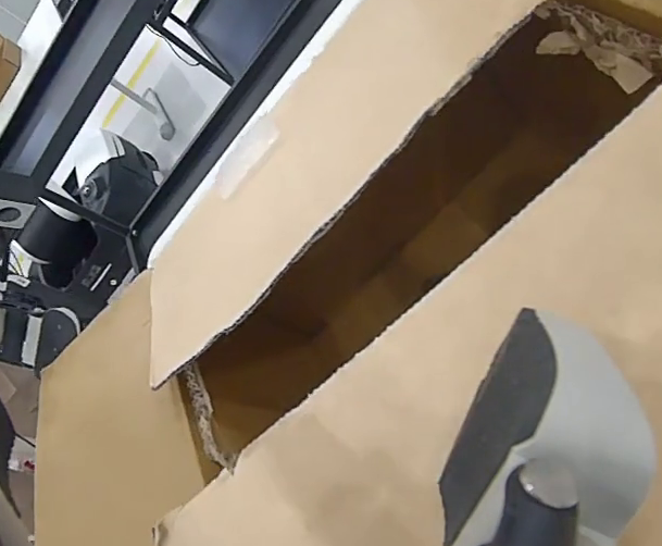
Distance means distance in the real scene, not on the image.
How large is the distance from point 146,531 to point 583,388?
8.33 inches

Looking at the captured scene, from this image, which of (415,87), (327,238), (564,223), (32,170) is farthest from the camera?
(32,170)

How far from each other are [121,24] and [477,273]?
0.622 m

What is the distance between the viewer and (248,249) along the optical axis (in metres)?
0.249

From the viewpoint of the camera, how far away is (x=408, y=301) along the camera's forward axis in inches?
14.93

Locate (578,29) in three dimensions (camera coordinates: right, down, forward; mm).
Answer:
(89, -87, 199)

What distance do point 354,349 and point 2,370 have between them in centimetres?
69.7

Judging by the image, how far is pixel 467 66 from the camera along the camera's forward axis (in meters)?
0.210

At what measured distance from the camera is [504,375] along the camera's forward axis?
0.316 ft

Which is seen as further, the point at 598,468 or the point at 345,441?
the point at 345,441

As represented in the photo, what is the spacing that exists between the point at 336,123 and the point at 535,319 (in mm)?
170

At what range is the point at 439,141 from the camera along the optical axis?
35.3 centimetres

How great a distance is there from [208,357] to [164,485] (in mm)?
73

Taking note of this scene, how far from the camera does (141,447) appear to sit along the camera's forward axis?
25.2cm

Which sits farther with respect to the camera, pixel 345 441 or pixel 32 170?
pixel 32 170

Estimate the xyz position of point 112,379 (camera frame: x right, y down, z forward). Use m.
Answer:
(-0.126, 0.063, 0.291)

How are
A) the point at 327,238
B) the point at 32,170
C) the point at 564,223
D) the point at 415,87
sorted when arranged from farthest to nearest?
the point at 32,170
the point at 327,238
the point at 415,87
the point at 564,223

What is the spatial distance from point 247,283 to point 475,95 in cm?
20.0

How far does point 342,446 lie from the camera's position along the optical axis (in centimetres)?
17.4

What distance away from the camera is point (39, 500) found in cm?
27.9

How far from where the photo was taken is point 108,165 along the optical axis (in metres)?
1.341

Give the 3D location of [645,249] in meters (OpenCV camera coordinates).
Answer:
(0.080, -0.006, 0.144)

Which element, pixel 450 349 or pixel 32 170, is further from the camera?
pixel 32 170
